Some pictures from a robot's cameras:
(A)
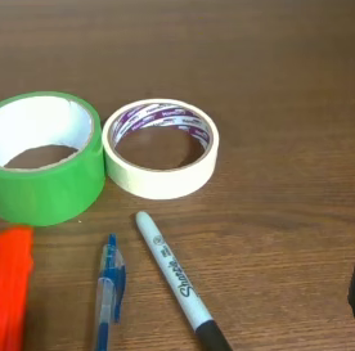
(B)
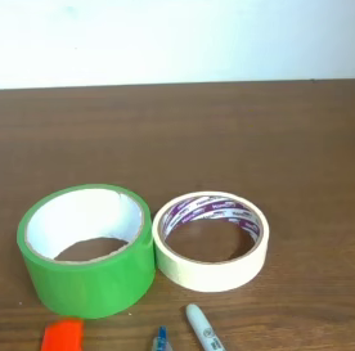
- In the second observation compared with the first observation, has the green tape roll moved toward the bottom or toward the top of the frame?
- toward the bottom
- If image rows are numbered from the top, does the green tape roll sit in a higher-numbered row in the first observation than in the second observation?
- no
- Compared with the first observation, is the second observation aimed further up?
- yes
